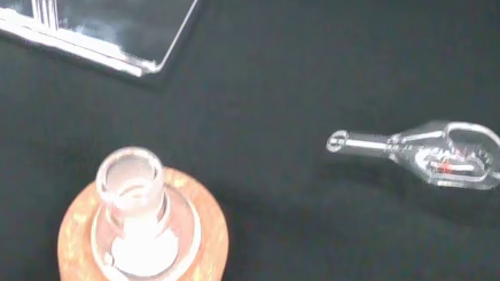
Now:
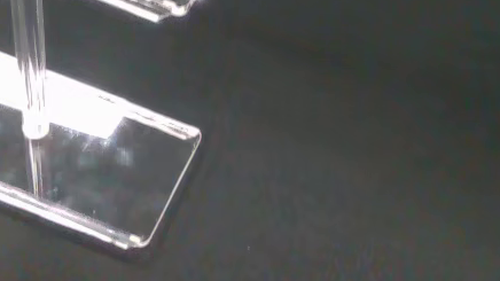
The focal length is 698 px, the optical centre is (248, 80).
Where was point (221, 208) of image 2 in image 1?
[231, 39]
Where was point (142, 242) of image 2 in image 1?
[155, 68]
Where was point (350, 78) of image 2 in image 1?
out of view
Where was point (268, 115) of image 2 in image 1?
out of view
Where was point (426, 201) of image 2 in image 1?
[435, 34]
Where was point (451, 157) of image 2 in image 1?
out of view
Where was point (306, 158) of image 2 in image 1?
out of view
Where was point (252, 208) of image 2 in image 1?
[262, 40]
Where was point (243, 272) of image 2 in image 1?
[255, 95]
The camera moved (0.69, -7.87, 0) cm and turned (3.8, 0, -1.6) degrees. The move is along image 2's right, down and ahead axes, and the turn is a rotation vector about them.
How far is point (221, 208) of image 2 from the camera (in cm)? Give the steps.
In image 1: (231, 39)
Lens distortion: small
With the camera's turn undone = (231, 39) rotated by (-3.8, 0, 1.6) degrees = (232, 85)
Disparity in y = 85 - 208 = -123 px
Pixels from centre = 85 - 80 = 5 px
Depth = (focal length × move down - pixels from centre × move ahead) / disparity = (698 × (-7.87) - 5 × 0) / (-123) = (-5493.26 - 0) / (-123) = -5493.26 / (-123) = 44.7 cm
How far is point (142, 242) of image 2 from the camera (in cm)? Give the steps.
In image 1: (155, 68)
Lens distortion: small
With the camera's turn undone = (155, 68) rotated by (-3.8, 0, 1.6) degrees = (155, 112)
Disparity in y = 112 - 242 = -130 px
Pixels from centre = 112 - 80 = 32 px
Depth = (focal length × move down - pixels from centre × move ahead) / disparity = (698 × (-7.87) - 32 × 0) / (-130) = (-5493.26 - 0) / (-130) = -5493.26 / (-130) = 42.3 cm
